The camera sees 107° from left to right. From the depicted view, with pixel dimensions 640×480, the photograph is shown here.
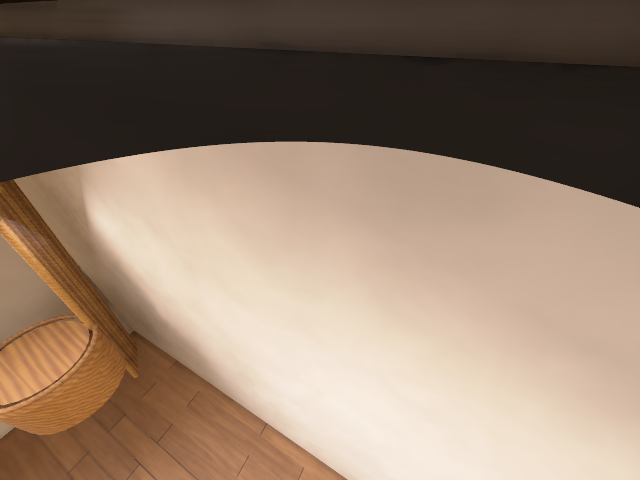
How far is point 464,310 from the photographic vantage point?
1.576 ft

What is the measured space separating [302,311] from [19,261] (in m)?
2.47

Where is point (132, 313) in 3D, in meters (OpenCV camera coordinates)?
(-1.785, 0.700, 2.269)

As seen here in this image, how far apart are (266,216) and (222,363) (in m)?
1.55

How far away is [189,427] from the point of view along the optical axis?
215.2 centimetres

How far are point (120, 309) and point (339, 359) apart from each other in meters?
2.70

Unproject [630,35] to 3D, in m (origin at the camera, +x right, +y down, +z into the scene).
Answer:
(0.348, -0.229, 0.267)

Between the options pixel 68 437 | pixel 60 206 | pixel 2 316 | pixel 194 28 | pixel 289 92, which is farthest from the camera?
pixel 68 437

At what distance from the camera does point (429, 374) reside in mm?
651

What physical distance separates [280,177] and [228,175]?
158mm

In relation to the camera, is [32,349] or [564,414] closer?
[564,414]

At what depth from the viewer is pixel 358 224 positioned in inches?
19.05

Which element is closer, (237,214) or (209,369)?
(237,214)

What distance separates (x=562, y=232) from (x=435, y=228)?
0.16m

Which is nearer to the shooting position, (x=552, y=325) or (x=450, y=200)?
(x=450, y=200)

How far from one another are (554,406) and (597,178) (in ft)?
2.56

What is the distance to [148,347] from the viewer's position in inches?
106.32

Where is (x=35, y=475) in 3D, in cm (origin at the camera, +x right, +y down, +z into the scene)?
(-225.1, 186.3, 188.6)

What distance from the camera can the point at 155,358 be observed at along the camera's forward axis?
2609 millimetres

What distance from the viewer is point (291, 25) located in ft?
1.36

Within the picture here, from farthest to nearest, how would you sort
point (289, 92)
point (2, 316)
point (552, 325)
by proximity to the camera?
point (2, 316) → point (552, 325) → point (289, 92)

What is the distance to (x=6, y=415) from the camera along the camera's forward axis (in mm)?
1245

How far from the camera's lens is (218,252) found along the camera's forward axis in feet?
2.69
